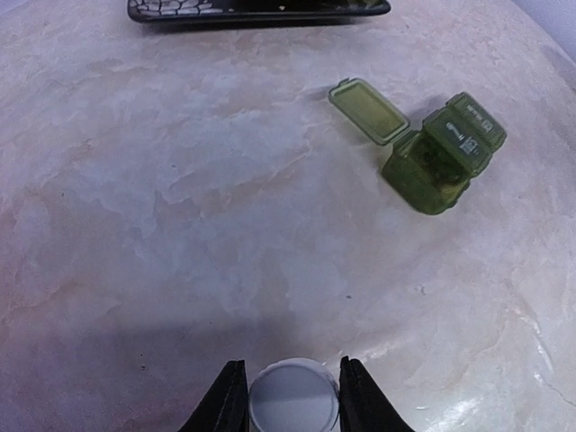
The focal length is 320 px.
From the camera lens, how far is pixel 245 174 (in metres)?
0.15

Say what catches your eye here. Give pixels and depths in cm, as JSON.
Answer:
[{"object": "white cap", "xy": [292, 402], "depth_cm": 9.0}]

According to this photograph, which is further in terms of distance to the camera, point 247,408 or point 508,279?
point 508,279

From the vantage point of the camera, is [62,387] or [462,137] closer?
[62,387]

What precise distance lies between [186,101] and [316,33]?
11.5cm

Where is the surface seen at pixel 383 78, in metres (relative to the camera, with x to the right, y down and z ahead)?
(0.065, -0.094, 0.197)

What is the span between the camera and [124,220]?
13.1cm

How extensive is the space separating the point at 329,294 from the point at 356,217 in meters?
0.04

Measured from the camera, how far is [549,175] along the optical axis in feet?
0.63

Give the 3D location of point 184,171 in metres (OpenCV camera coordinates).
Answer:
(-0.050, -0.021, 0.146)

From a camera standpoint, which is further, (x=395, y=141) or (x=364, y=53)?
(x=364, y=53)

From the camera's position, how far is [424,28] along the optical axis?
0.807 feet

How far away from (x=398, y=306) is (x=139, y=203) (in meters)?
0.13

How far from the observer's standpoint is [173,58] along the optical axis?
17.9 centimetres

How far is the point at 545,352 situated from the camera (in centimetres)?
13.1

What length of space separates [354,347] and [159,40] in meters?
0.22

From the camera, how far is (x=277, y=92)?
176mm

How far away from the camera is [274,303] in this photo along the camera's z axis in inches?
4.97
